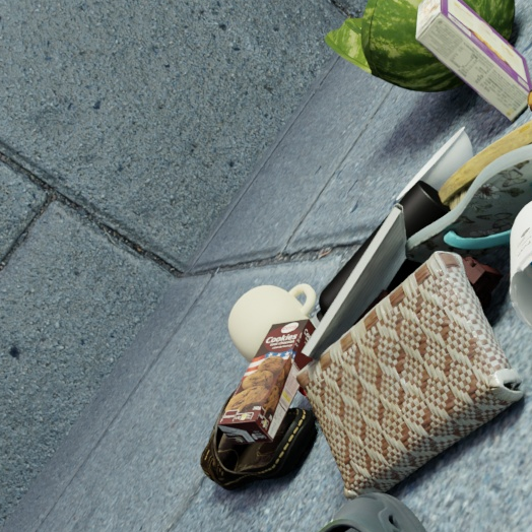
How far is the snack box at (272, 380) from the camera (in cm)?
96.0
